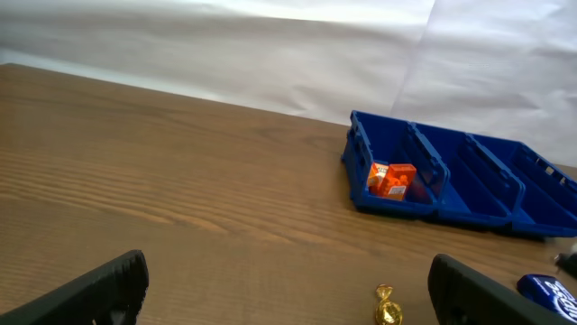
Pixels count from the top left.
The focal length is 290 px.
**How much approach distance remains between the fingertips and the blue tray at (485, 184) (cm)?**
30.4

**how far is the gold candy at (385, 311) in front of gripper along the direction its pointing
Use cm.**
10.9

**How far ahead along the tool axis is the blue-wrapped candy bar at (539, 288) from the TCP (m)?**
0.156

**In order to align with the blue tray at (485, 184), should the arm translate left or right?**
right

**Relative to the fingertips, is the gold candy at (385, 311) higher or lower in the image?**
Lower.

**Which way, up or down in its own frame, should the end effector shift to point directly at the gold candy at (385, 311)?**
down

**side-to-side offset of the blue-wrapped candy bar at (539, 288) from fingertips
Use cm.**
right: 25.6

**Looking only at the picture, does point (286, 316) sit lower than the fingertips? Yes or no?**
Yes.

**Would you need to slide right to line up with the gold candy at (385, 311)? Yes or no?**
Yes.

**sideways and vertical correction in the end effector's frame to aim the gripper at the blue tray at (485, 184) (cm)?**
right: 27.1 and down: 13.8

